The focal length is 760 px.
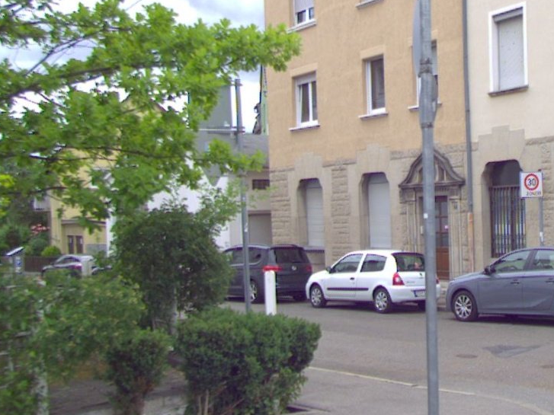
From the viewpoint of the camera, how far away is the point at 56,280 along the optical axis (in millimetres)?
5211

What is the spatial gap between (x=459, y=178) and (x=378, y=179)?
384 cm

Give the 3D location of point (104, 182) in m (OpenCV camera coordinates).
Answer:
(-1.29, -0.18, 5.97)

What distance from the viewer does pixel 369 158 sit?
22632 mm

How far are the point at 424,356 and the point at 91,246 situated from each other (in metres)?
4.62

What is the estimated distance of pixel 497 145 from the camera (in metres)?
18.6

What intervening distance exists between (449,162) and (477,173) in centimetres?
98

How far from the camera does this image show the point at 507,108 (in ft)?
60.0

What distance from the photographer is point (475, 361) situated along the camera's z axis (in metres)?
9.69

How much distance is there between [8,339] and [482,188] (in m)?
15.5

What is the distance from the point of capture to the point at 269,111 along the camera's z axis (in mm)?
26921

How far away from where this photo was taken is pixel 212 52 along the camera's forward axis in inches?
238

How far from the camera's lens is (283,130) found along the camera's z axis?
26.2m

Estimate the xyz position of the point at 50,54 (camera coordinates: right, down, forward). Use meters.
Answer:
(-1.94, -1.28, 6.94)

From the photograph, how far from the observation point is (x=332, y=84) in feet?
78.5

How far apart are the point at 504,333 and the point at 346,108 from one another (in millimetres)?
12681

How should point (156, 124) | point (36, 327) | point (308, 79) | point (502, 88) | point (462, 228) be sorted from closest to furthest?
point (36, 327)
point (156, 124)
point (502, 88)
point (462, 228)
point (308, 79)

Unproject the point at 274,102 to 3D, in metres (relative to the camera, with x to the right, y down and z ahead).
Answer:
(-0.01, -3.52, 26.65)

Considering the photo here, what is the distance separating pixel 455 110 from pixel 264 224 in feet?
40.4

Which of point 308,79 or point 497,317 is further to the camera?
point 308,79

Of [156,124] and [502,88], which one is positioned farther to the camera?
[502,88]

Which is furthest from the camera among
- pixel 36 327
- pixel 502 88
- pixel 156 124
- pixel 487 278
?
pixel 502 88

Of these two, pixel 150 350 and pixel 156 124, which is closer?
pixel 150 350
